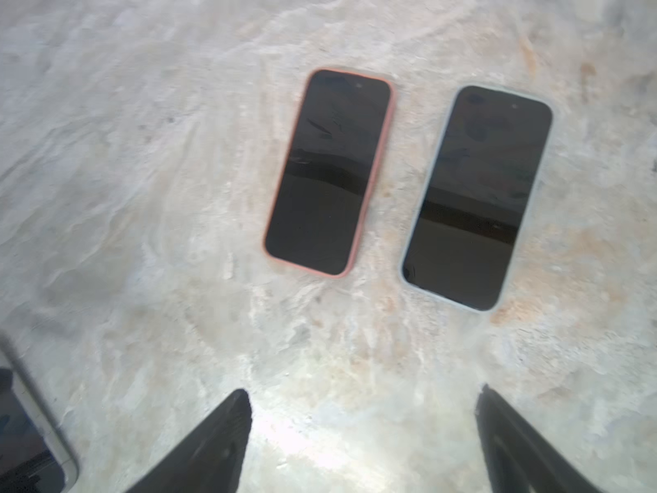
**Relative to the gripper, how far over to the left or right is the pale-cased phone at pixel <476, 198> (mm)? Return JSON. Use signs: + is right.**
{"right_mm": 83}

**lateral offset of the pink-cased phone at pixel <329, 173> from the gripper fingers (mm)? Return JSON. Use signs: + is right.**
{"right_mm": -24}

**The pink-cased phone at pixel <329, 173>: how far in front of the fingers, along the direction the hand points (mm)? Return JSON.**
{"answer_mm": 155}

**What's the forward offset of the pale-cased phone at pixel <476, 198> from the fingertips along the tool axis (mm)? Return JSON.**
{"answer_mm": 129}

